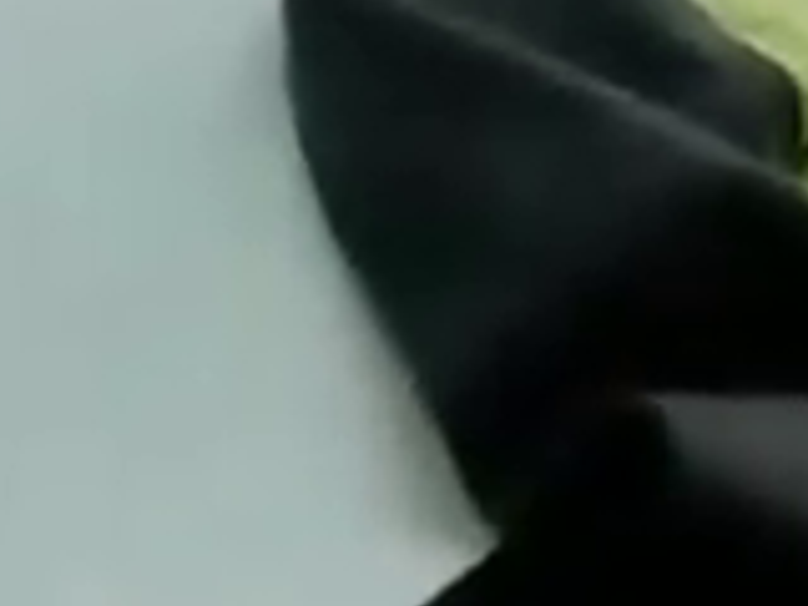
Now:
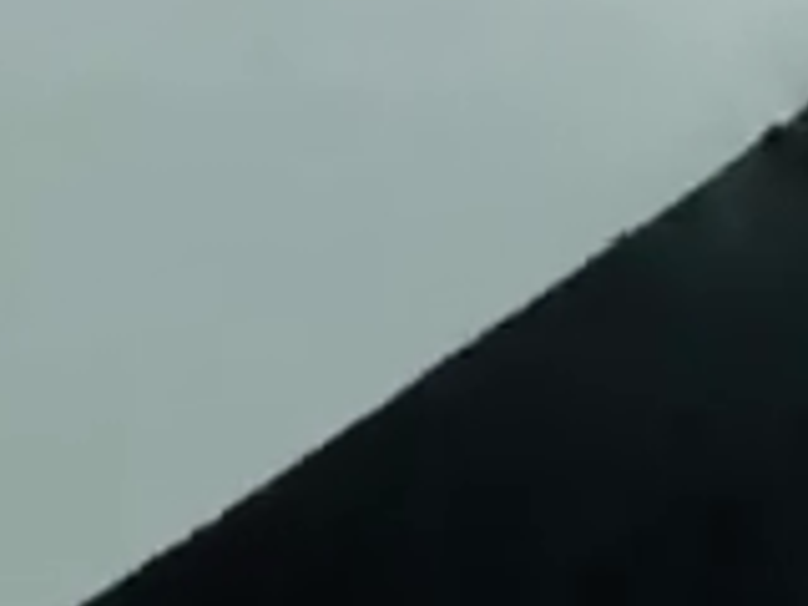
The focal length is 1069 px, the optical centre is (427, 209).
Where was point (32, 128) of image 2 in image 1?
out of view
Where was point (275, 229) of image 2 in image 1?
out of view
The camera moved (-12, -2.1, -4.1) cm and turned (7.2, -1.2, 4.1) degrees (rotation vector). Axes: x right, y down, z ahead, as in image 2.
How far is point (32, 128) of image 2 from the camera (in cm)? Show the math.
Match in image 1: out of view, so can't triangulate
Depth by eye ≈ 33.5 cm
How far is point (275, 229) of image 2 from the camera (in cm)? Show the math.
Match in image 1: out of view, so can't triangulate
Depth by eye ≈ 28.9 cm
